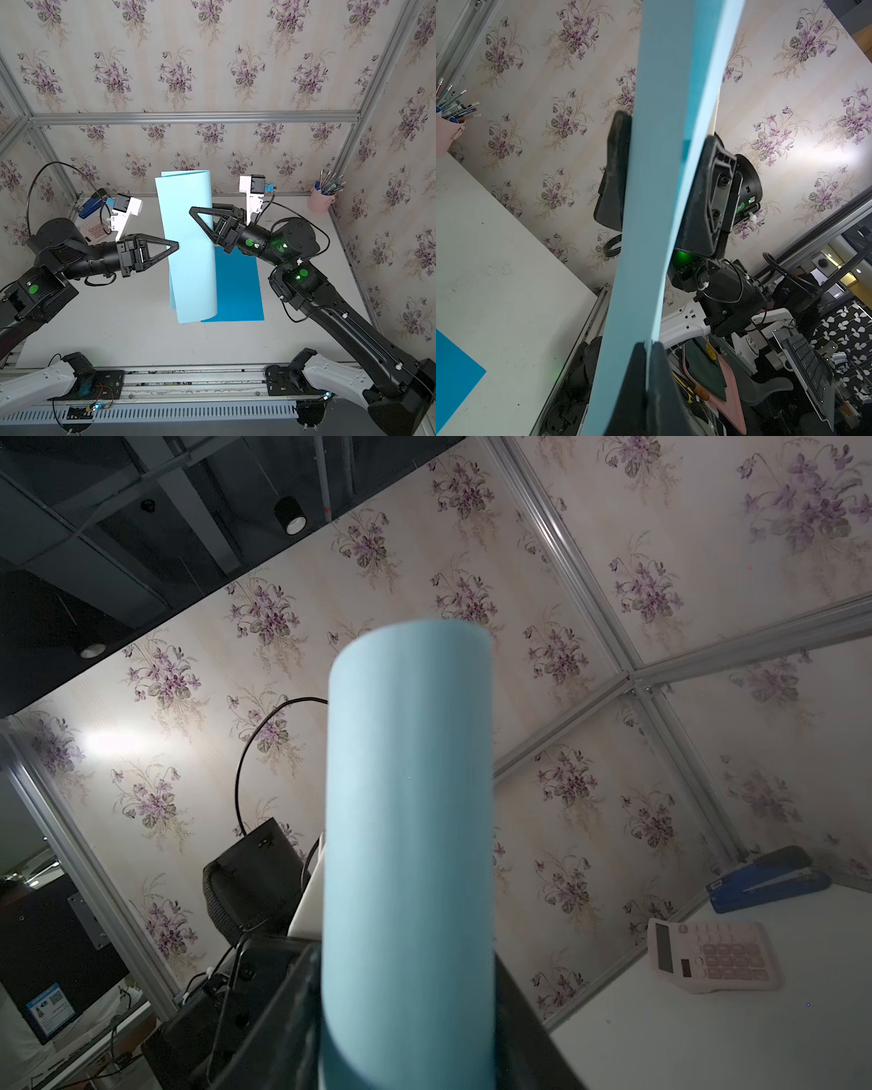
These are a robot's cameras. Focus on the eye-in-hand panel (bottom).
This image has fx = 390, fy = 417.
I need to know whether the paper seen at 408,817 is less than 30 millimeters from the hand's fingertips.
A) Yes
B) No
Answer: B) No
